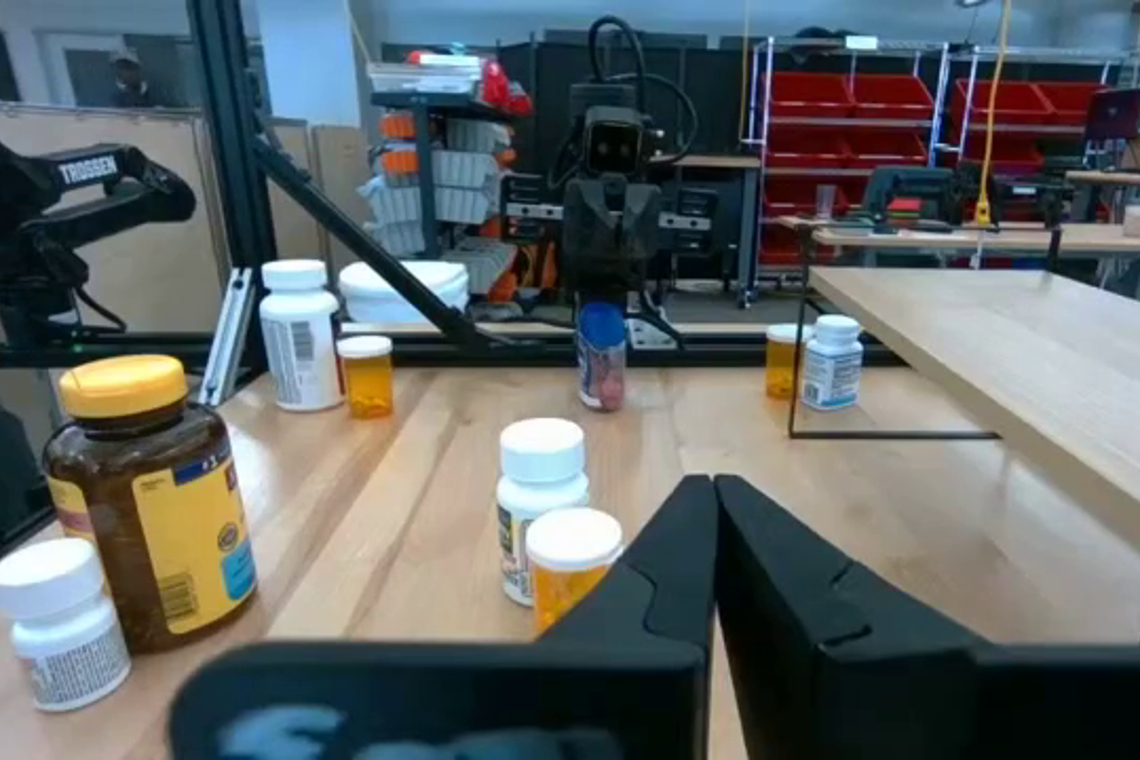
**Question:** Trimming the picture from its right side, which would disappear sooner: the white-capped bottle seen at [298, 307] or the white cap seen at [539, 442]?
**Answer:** The white cap

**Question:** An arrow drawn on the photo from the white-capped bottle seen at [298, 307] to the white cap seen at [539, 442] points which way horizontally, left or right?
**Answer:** Right

